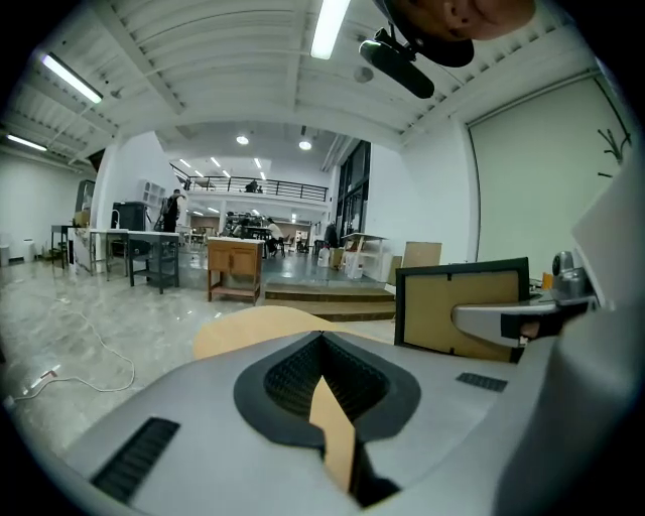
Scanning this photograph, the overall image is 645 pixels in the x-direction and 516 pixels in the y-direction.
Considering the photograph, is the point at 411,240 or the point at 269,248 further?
the point at 269,248

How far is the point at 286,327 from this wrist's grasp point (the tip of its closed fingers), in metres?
0.53

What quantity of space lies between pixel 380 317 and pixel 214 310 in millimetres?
1887

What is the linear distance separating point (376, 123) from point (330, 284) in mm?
2720

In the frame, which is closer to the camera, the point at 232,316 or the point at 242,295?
the point at 232,316

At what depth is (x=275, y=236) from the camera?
4520mm

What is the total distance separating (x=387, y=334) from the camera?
1375 mm

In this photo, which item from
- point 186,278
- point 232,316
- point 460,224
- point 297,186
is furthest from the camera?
point 297,186

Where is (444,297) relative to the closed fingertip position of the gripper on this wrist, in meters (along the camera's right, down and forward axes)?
(0.138, -0.005, 0.036)

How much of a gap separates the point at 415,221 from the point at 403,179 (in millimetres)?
829

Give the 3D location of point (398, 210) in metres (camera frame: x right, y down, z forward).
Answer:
(1.328, -0.795, 2.359)

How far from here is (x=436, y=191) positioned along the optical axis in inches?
62.25

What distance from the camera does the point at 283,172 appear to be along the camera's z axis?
16.982 feet

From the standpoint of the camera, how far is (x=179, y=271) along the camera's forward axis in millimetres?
1762

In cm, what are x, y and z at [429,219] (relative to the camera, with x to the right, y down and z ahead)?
(143.3, -49.4, 171.3)

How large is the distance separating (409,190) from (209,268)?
298.8cm

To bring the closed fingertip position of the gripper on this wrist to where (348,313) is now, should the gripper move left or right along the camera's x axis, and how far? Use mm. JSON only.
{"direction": "right", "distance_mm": 297}

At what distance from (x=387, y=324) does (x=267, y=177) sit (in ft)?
19.18

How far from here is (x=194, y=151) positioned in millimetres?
4006

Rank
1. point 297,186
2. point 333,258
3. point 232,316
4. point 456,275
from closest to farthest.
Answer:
point 456,275, point 232,316, point 333,258, point 297,186

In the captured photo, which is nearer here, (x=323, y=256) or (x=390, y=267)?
(x=390, y=267)

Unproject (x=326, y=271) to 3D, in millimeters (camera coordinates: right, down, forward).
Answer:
(106, 288, 2908)

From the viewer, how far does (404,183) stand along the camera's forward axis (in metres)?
2.20

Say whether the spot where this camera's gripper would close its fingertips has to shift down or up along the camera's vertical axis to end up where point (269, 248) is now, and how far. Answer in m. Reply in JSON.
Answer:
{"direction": "up", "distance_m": 0.314}

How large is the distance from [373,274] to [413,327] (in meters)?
2.60

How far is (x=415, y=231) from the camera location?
1966 mm

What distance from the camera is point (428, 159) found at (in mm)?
1657
